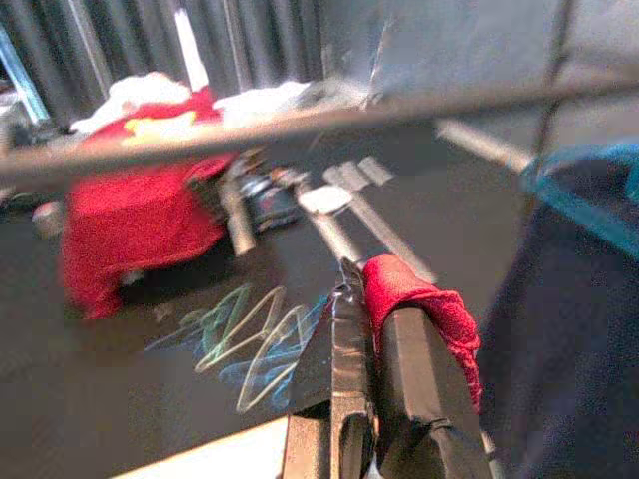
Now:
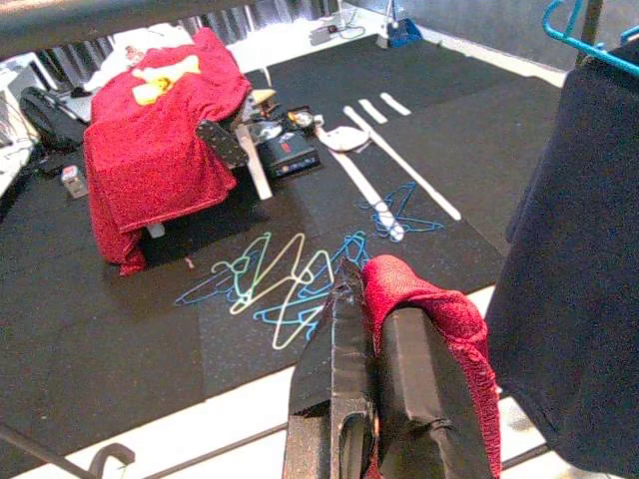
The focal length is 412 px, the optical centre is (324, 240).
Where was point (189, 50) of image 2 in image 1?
[185, 106]
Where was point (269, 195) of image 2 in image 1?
[247, 249]
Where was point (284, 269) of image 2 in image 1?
[254, 327]
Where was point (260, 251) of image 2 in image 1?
[231, 307]
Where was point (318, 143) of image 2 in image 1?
[300, 201]
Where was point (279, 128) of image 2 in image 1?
[263, 183]
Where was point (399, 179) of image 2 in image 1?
[377, 242]
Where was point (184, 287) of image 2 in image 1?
[152, 337]
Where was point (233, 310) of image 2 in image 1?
[198, 367]
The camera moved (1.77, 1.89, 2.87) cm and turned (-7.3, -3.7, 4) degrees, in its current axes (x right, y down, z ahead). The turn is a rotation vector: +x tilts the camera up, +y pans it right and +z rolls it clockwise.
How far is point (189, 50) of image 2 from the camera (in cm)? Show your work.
In image 1: (185, 106)
Lens distortion: small
Corrected for the turn = (185, 106) rotated by (7.3, 3.7, -4) degrees = (197, 58)
Shift in x = 197 - 189 = 8 px, too small to triangulate
Estimated depth ≈ 147.4 cm
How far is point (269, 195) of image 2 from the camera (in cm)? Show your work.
In image 1: (247, 249)
Lens distortion: small
Corrected for the turn = (247, 249) rotated by (7.3, 3.7, -4) degrees = (273, 201)
Shift in y = 201 - 195 = 6 px, too small to triangulate
Estimated depth ≈ 159.1 cm
